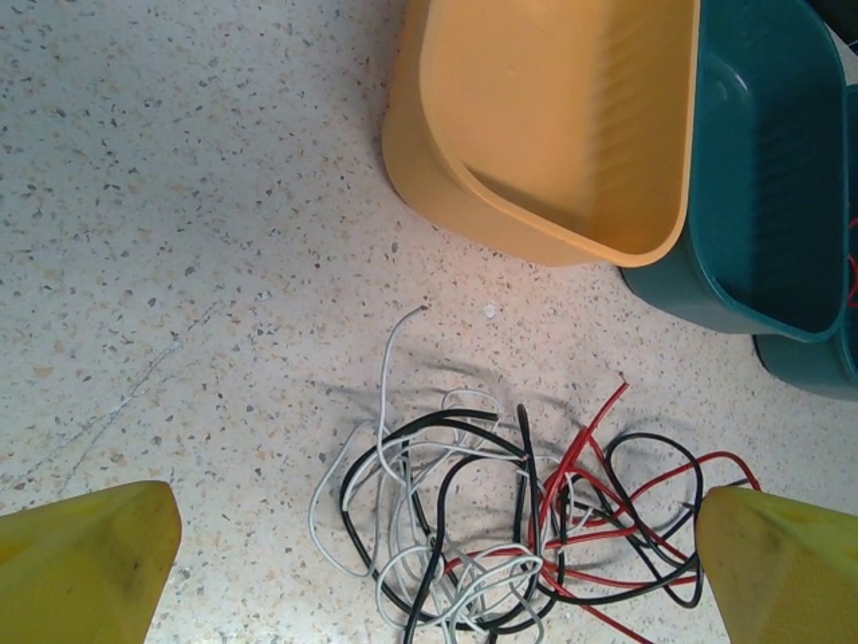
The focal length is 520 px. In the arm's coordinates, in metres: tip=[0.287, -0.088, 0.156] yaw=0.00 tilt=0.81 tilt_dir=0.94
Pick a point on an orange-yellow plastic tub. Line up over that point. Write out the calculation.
Orange-yellow plastic tub: pixel (538, 137)
Spot straight below the gripper: (253, 449)
Error right in the picture ~ 0.154 m
Error up in the picture ~ 0.175 m
Picture right, in the arm's axes = (cos(yaw), sin(yaw)) = (cos(0.00), sin(0.00)) = (1.000, 0.000)
Picture up, in the arm's axes = (-sin(yaw), cos(yaw)) = (0.000, 1.000)
Move = error right * picture right + error up * picture up = 0.154 * (1.000, 0.000) + 0.175 * (0.000, 1.000) = (0.154, 0.175) m
New position = tip + move = (0.287, -0.088) + (0.154, 0.175) = (0.441, 0.087) m
Length of the move = sqrt(0.154**2 + 0.175**2) = 0.233 m
Already lined up (within 0.02 m)? 0.233 >= 0.02, so no
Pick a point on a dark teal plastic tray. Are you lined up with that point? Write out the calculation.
Dark teal plastic tray: pixel (755, 264)
Spot straight below the gripper: (253, 449)
Error right in the picture ~ 0.358 m
Error up in the picture ~ 0.122 m
Picture right, in the arm's axes = (cos(yaw), sin(yaw)) = (cos(0.00), sin(0.00)) = (1.000, 0.000)
Picture up, in the arm's axes = (-sin(yaw), cos(yaw)) = (0.000, 1.000)
Move = error right * picture right + error up * picture up = 0.358 * (1.000, 0.000) + 0.122 * (0.000, 1.000) = (0.358, 0.122) m
New position = tip + move = (0.287, -0.088) + (0.358, 0.122) = (0.645, 0.034) m
Length of the move = sqrt(0.358**2 + 0.122**2) = 0.378 m
Lined up (within 0.02 m)? 0.378 >= 0.02, so no
